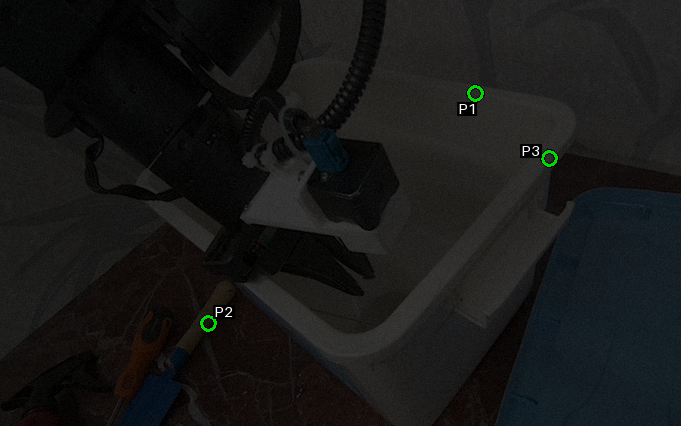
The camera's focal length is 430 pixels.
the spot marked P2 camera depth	49.7 centimetres
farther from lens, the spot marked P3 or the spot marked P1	the spot marked P1
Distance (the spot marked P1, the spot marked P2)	36.2 centimetres
